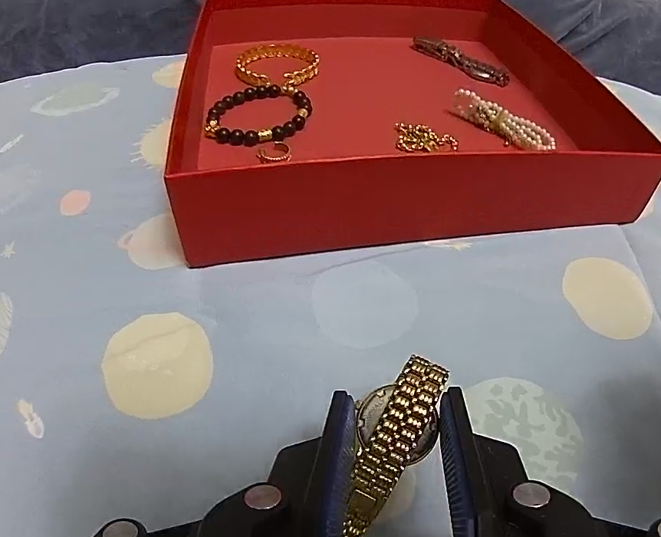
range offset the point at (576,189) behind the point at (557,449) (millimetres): 53
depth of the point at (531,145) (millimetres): 259
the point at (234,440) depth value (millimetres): 152
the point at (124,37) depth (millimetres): 721
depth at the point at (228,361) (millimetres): 172
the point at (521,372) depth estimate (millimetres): 171
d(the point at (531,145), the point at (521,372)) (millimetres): 152
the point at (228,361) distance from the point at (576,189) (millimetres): 173
